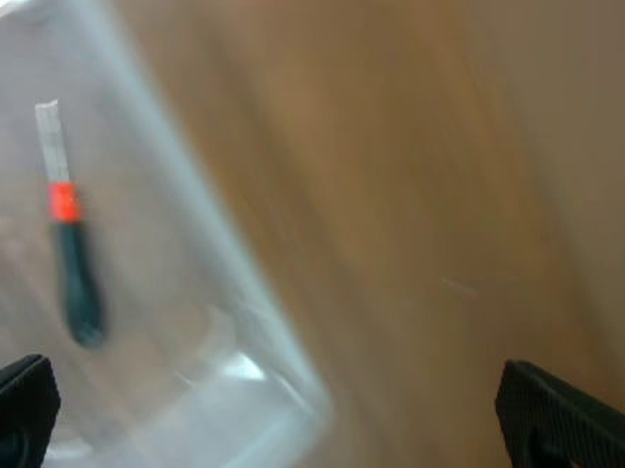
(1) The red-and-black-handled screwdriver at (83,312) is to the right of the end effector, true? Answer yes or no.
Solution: No.
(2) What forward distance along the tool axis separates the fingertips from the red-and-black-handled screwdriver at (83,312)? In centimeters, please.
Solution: 15.7 cm.
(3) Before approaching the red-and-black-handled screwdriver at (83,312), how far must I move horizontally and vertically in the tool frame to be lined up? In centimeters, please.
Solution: Left by 12.1 cm, down by 10.1 cm.
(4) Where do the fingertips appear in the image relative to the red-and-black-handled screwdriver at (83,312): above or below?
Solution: Below.
